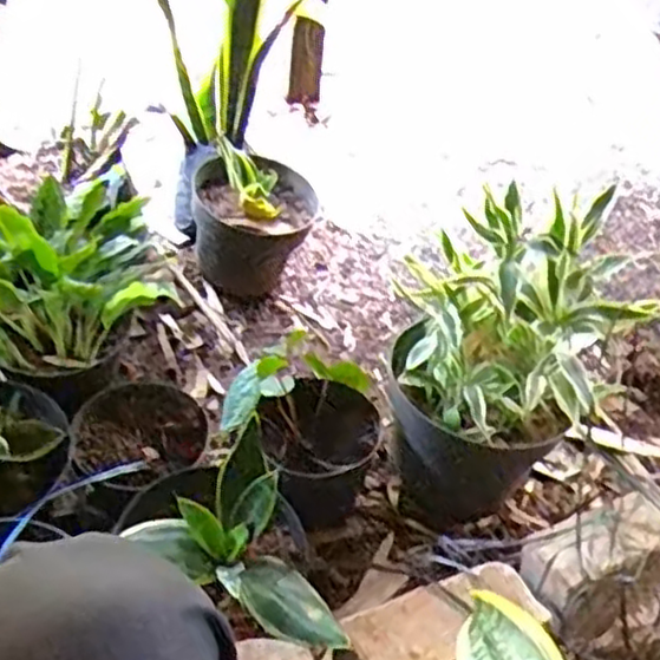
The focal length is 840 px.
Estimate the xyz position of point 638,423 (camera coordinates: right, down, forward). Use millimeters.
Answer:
(424, 128, 1150)

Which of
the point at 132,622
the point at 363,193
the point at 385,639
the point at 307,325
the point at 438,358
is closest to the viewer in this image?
the point at 132,622

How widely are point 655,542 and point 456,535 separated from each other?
0.221 m

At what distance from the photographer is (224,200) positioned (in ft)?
3.940

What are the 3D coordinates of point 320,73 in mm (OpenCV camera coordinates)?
(-18, -501, 1654)

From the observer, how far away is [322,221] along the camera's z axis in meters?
1.396

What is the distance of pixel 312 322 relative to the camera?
1.236 meters

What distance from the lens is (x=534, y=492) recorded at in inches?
41.23

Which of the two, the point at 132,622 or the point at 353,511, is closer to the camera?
the point at 132,622

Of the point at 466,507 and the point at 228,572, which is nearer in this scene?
the point at 228,572

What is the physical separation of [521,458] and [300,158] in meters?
0.790

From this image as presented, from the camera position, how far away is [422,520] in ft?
3.205

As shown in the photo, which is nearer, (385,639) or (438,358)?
(385,639)

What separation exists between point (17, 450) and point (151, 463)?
0.137 meters

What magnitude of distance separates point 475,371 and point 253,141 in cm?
82.1

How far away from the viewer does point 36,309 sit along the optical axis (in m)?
0.949

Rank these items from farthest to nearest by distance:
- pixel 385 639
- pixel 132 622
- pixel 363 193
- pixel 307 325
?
pixel 363 193 → pixel 307 325 → pixel 385 639 → pixel 132 622

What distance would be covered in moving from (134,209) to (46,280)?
15.4 cm

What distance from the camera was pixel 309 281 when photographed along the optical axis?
1294 mm

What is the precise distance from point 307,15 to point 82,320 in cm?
74.6

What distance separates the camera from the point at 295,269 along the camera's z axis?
1.303 meters

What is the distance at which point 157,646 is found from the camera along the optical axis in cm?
29.2

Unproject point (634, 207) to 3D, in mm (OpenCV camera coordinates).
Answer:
(556, -224, 1526)
